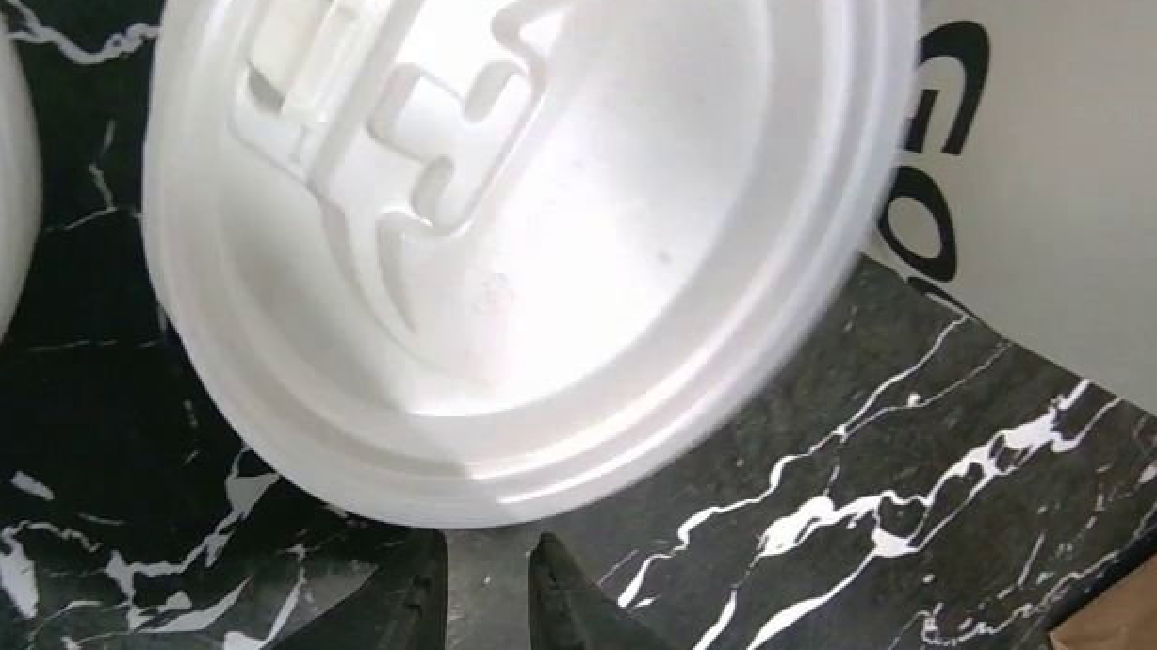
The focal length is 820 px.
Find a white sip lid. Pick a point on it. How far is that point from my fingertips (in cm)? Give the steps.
Where the fingertips would meet: at (483, 544), depth ~ 14.9 cm
White sip lid: at (513, 193), depth ~ 10.4 cm
Forward = object depth - fingertip depth = 10.4 - 14.9 = -4.5 cm
Right of the fingertips ~ 0.5 cm
Down from the fingertips ~ -5.0 cm
Total distance = sqrt(forward**2 + right**2 + down**2) = sqrt((-4.5)**2 + 0.5**2 + (-5.0)**2) = 6.7 cm
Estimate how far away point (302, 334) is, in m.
0.103
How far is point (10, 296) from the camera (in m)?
0.094
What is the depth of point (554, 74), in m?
0.099
